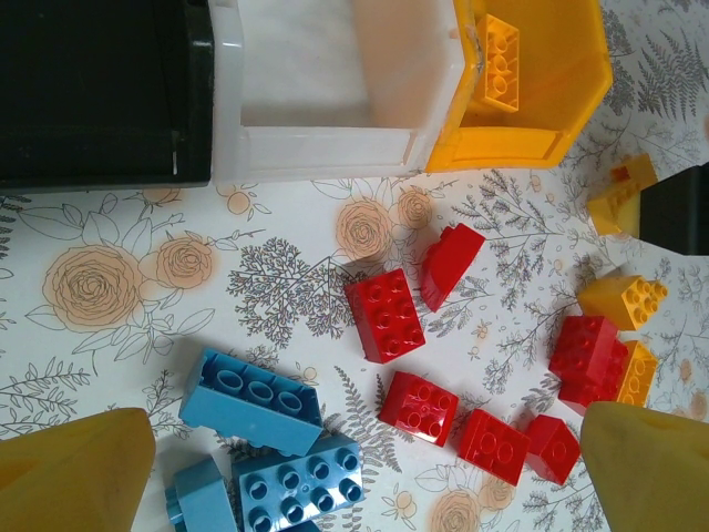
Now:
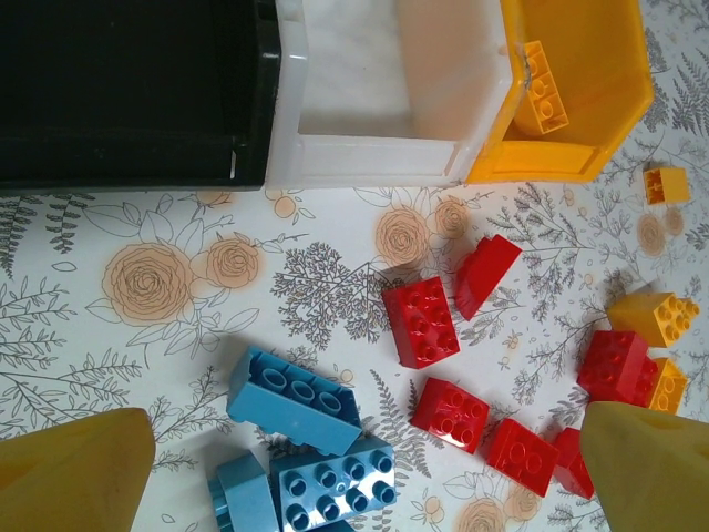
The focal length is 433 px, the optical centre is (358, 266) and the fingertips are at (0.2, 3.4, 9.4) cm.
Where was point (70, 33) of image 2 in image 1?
out of view
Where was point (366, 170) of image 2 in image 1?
[320, 161]
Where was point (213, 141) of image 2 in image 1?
[149, 136]
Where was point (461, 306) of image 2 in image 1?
[427, 297]
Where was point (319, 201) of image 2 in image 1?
[275, 195]
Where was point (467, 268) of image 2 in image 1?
[430, 259]
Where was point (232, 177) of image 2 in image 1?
[174, 174]
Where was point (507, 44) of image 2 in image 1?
[458, 27]
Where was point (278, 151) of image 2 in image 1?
[222, 144]
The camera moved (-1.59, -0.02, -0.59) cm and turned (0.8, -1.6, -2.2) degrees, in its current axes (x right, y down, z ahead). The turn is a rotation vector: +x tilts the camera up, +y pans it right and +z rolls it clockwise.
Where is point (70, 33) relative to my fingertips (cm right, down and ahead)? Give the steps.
Same point in image 1: out of view, so can't triangulate
Depth: about 20.2 cm
Right of the camera: about -13.6 cm
Down from the camera: about -11.0 cm
From the fingertips = (right, down, depth) - fingertips = (-13.6, -11.0, 20.2) - (0.2, 3.4, 9.4) = (-13.8, -14.4, 10.8) cm
If I closed now, would that point be between the fingertips? no
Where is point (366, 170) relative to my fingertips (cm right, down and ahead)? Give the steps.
Same point in image 1: (320, 161)
Lens distortion: small
With the camera's turn undone = (320, 161) rotated by (-0.8, 1.6, 2.2) degrees = (336, 166)
Parallax in x = 336 - 366 = -30 px
Pixels from centre = 336 - 358 = -22 px
Depth = (focal length * move right - pixels from centre * move ahead) / parallax = (433 * (-1.59) - (-22) * (-0.59)) / (-30) = (-688.47 - 12.98) / (-30) = -701.45 / (-30) = 23.4 cm
Right of the camera = (x - centre x) * depth / focal length = (366 - 358) * 23.4 / 433 = 0.4 cm
Down from the camera = (y - centre y) * depth / focal length = (170 - 266) * 23.4 / 433 = -5.2 cm
From the fingertips = (right, down, depth) - fingertips = (0.4, -5.2, 23.4) - (0.2, 3.4, 9.4) = (0.2, -8.6, 14.0) cm
If I closed now, would that point be between the fingertips? no
